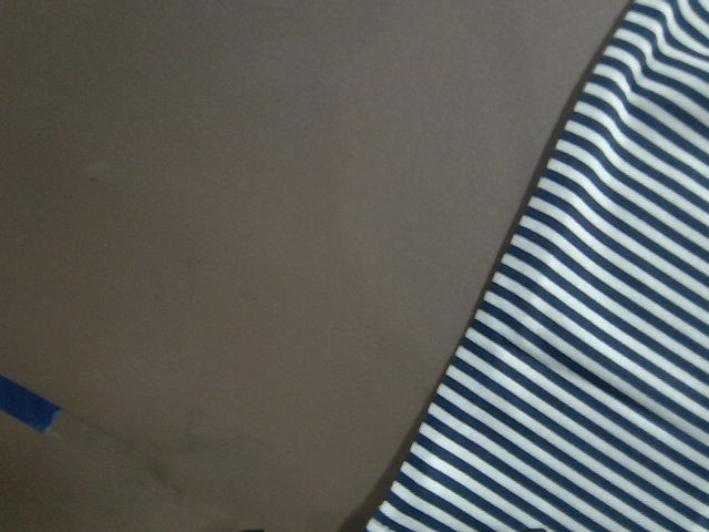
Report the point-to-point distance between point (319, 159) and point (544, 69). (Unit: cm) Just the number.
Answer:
7.8
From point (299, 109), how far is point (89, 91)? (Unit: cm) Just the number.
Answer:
7.1
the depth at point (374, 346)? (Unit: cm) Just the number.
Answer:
16.8
